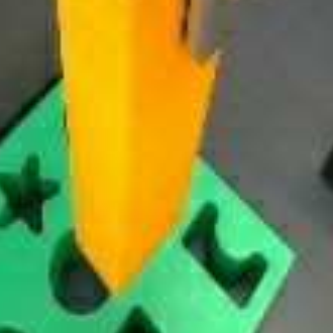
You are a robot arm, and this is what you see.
Say which is more distant from the camera: the point at 71,22 or the point at 304,4.

The point at 304,4

the depth at the green board seen at 267,298? No need to be exact.

38 cm

Tell me which of the point at 131,134 and the point at 58,146 sits nearer to the lens.

The point at 131,134

Please verify whether the lens is less than 20 cm from the point at 13,282. Answer yes or no.

No

How far does the camera sit from the point at 10,288? No need to be exact.

36 cm

